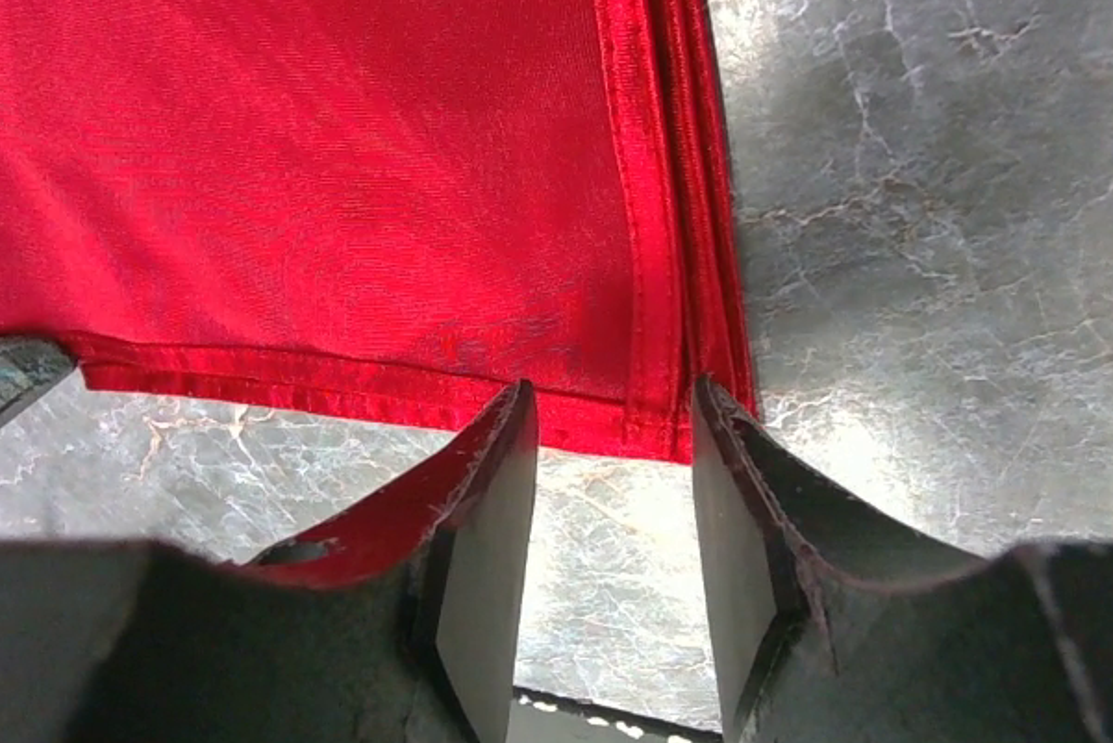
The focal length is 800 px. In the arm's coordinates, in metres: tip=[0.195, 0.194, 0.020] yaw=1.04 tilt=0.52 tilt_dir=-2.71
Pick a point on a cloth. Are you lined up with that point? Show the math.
Cloth: pixel (284, 108)
Spot straight below the gripper: (638, 365)
Gap right in the image ≈ -0.083 m
Gap up in the image ≈ 0.038 m
Image right, in the arm's axes = (cos(yaw), sin(yaw)) = (cos(1.04), sin(1.04)) = (0.506, 0.862)
Image up, in the arm's axes = (-sin(yaw), cos(yaw)) = (-0.862, 0.506)
Move = gap right · image right + gap up · image up = -0.083 · (0.506, 0.862) + 0.038 · (-0.862, 0.506) = (-0.075, -0.052) m
Goal = tip + move = (0.195, 0.194) + (-0.075, -0.052) = (0.120, 0.142) m
Distance to move = √((-0.075)² + (-0.052)²) = 0.091 m
Lined up (within 0.02 m)? 0.091 ≥ 0.02, so no
